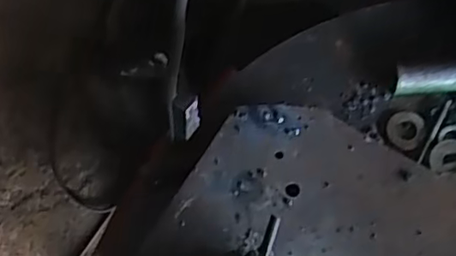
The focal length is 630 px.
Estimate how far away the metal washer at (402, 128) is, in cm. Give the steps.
Opposite edges: (405, 110), (405, 151)
Real size ≈ 2.4 cm
Size in the image = 151 − 110 = 41 px
Depth = focal length × real size / size in the image = 630 × 2.4 / 41 = 36.9 cm
